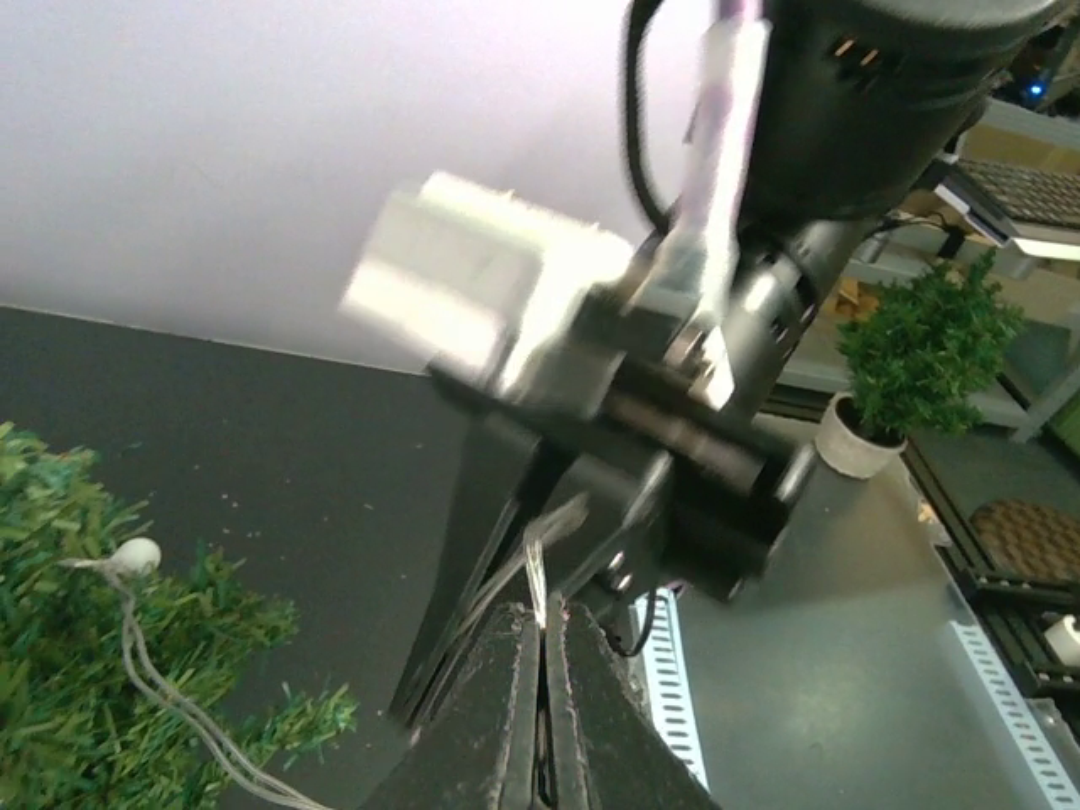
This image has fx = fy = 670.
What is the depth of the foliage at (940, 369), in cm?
77.5
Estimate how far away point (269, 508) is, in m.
0.627
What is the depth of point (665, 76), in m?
0.656
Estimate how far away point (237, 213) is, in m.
0.744
